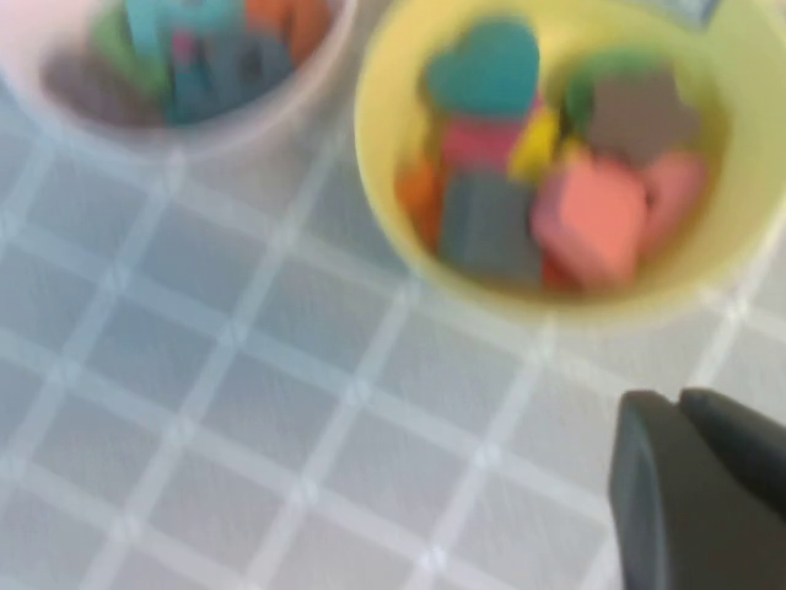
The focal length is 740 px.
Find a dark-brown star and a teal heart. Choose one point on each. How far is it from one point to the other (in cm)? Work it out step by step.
Dark-brown star: at (642, 117), depth ≈ 22.6 cm
Teal heart: at (484, 76), depth ≈ 22.5 cm
Gap in the image plane ≈ 5.0 cm
Depth gap = 22.6 − 22.5 = 0.1 cm
Straight-line distance = √(gap in the image plane² + depth gap²) = √(5.0² + 0.1²) = 5.0 cm
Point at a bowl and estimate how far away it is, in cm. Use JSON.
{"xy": [727, 52], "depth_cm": 21.7}
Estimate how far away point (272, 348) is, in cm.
25.0
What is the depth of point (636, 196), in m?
0.220
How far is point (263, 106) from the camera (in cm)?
23.7
